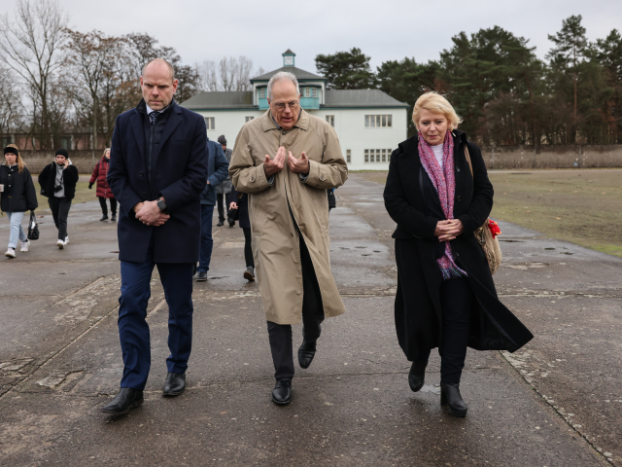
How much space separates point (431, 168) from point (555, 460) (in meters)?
1.67

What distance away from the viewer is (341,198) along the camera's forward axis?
21.2m

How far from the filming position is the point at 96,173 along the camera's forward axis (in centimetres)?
1487

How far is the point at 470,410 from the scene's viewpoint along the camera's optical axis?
3.35 metres

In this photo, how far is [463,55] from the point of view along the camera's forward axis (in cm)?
7074

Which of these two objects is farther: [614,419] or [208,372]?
[208,372]

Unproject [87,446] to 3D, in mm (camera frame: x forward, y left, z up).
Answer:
(2917, 1142, -1087)

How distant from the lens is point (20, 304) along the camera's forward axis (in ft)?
19.6

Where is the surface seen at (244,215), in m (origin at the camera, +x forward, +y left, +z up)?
(6.80, 0.79, 0.21)

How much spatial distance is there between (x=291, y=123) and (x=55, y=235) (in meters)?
9.60

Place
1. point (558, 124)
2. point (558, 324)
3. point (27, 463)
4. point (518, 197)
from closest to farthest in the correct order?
point (27, 463) < point (558, 324) < point (518, 197) < point (558, 124)

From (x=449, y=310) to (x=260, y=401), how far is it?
1.26 metres

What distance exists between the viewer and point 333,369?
405 cm

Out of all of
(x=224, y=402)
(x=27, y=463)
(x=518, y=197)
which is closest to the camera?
(x=27, y=463)

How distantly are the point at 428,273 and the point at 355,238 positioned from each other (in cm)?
752

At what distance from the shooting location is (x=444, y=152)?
11.3ft

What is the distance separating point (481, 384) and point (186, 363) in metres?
1.92

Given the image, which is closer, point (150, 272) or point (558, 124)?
point (150, 272)

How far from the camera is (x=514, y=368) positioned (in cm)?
402

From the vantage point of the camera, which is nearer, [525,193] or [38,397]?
[38,397]

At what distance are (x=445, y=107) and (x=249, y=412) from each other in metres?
2.11

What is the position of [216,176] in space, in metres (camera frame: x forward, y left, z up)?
(7.56, 1.25, 0.75)

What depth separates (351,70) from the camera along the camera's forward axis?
251ft
